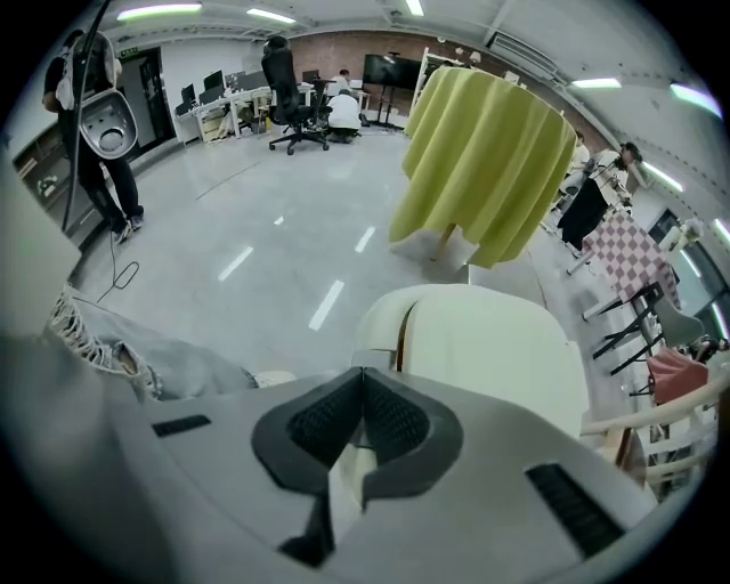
How far from the camera would you say the yellow cloth located at (489,159) is? I need it in meters. around 0.358 metres
How far from the camera would you say the spot at pixel (449,153) is? I need it in meters. around 0.436 metres
How far from the camera would you say the spot at pixel (292,201) is? I need it in meters. around 0.934 metres
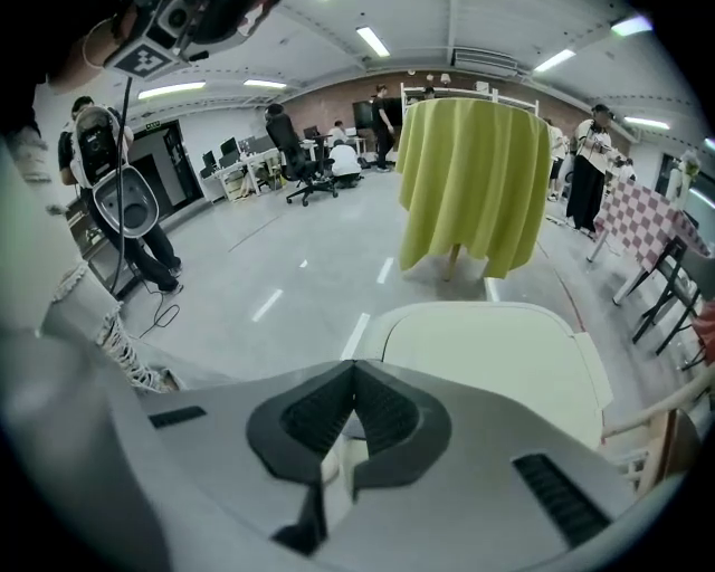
How far from the camera would you say the yellow cloth located at (469,184) is? I need it in meters. around 0.423 metres
How far from the camera would you say the spot at pixel (299,125) is? I need it in meters. around 3.894 metres
How far from the camera would you say the spot at pixel (320,139) is? I need it in meters. around 1.563 metres
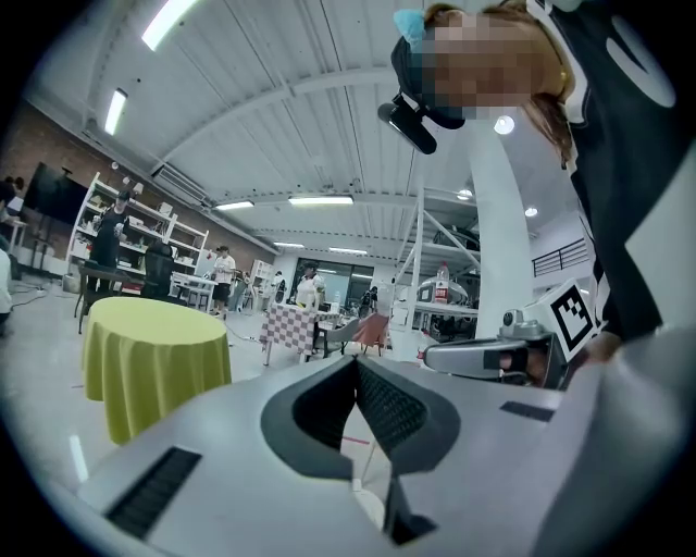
How far from the camera would you say the spot at pixel (344,133) is? I need it in meters. around 1.707 metres
How far from the camera would you say the spot at pixel (359,271) is? I need it in meters. around 5.136 metres
How far from the camera would you say the spot at pixel (386,146) is? I need it in meters. around 1.802 metres
